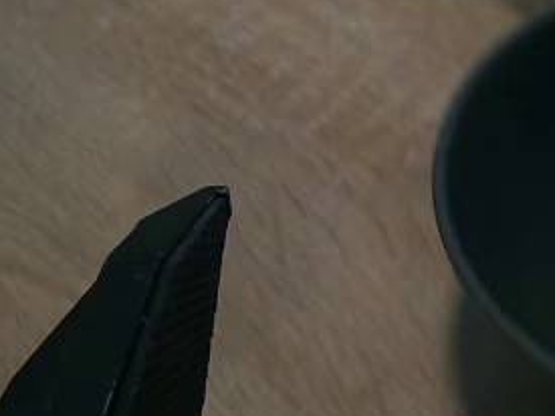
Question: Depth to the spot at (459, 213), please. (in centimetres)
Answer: Along the camera's viewing axis, the spot at (459, 213) is 15.0 centimetres out.

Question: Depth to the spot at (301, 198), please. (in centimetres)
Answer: Along the camera's viewing axis, the spot at (301, 198) is 24.9 centimetres out.

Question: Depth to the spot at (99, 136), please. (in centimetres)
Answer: Along the camera's viewing axis, the spot at (99, 136) is 29.7 centimetres out.

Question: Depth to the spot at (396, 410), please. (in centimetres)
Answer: Along the camera's viewing axis, the spot at (396, 410) is 20.1 centimetres out.

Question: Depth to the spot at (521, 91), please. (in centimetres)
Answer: Along the camera's viewing axis, the spot at (521, 91) is 16.9 centimetres out.

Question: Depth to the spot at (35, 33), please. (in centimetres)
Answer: Along the camera's viewing axis, the spot at (35, 33) is 35.0 centimetres out.

